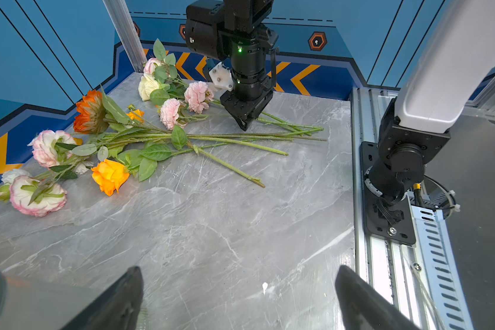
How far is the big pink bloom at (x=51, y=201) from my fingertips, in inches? 17.5 in.
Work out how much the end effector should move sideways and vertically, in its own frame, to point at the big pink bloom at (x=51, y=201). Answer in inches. Left 13.7 in and down 5.4 in.
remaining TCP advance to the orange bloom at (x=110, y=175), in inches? 10.6 in.
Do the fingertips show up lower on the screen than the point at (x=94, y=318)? No.
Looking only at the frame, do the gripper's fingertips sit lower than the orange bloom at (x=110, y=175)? Yes.
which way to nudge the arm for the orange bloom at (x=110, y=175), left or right Left.
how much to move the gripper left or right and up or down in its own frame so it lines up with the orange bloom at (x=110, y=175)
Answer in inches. Left 9.5 in and down 4.0 in.
